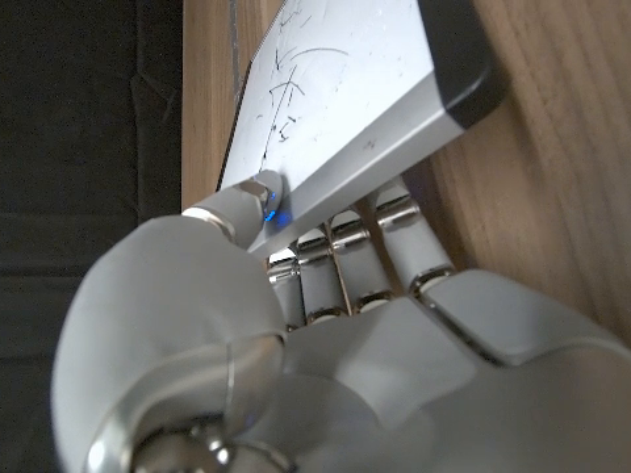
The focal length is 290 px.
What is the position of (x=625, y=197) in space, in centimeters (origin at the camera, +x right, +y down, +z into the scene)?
(11.4, -1.3, 12.6)

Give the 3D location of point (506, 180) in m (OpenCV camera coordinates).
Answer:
(0.090, -0.024, 0.154)

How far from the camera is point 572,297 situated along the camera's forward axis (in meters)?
0.134

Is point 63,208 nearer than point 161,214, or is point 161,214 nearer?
point 63,208

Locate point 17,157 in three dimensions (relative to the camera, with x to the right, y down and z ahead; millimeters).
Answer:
(-479, -118, 415)

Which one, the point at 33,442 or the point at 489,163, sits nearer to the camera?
the point at 489,163

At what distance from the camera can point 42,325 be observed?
1.243 feet

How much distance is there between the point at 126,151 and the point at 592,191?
63.6 centimetres

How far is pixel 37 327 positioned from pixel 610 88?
59.9 centimetres

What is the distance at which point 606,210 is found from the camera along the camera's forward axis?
129 mm

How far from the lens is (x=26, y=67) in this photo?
458 mm

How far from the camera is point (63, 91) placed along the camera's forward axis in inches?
19.17

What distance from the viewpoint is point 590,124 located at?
13.5 centimetres

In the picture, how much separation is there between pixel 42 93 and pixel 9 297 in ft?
1.085

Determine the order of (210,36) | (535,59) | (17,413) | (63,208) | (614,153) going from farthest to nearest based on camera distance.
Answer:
(210,36) → (63,208) → (17,413) → (535,59) → (614,153)

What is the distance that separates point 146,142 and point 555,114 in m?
0.627

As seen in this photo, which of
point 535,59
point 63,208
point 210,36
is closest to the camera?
point 535,59

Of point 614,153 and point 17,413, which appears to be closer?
point 614,153

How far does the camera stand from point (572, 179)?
0.137 metres

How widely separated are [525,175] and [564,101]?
0.098ft

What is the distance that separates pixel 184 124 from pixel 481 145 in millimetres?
584

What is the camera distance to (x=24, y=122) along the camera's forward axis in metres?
0.433

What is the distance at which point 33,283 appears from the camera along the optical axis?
385mm
